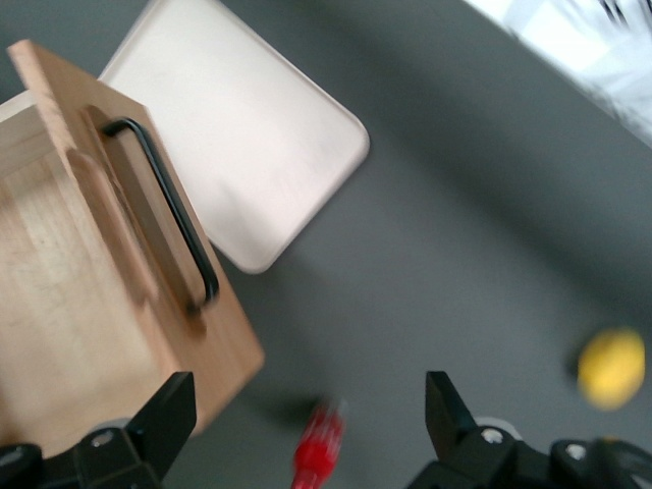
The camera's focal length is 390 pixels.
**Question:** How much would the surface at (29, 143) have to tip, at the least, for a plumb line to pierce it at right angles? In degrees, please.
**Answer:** ~81 deg

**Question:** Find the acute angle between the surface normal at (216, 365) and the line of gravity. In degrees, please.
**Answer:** ~85 deg

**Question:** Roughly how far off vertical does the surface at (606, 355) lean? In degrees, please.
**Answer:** ~5 deg

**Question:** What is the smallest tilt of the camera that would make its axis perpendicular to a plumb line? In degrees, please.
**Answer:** ~81 deg

